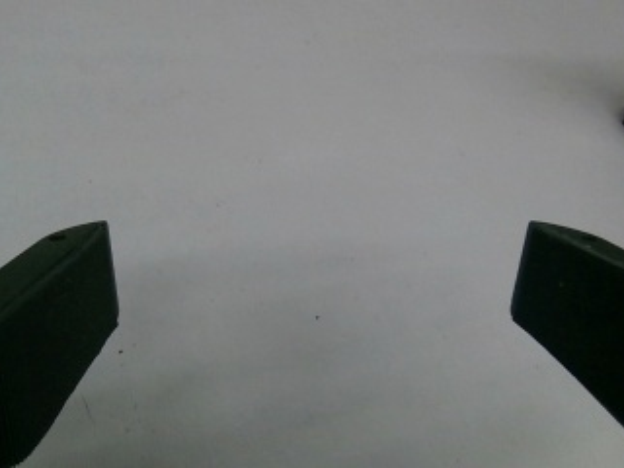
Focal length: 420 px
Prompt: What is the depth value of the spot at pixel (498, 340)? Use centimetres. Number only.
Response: 14.6

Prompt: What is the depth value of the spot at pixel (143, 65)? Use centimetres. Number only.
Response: 18.5

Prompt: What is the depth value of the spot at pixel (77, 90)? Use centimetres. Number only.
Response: 16.6

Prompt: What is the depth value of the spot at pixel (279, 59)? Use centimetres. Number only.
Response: 21.5

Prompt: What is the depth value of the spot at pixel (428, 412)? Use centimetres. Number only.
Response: 12.5

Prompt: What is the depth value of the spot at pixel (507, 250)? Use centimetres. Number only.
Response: 17.3

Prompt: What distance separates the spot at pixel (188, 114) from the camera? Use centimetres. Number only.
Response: 17.4

